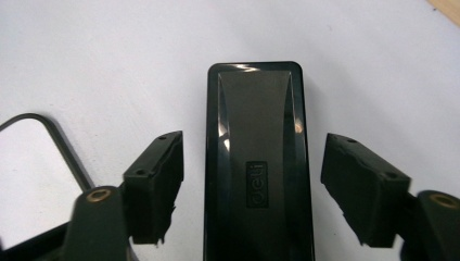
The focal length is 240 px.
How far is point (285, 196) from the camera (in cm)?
10.8
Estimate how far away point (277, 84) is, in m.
0.121
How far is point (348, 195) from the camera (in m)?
0.079
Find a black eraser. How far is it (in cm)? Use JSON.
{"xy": [255, 163], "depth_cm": 11.3}
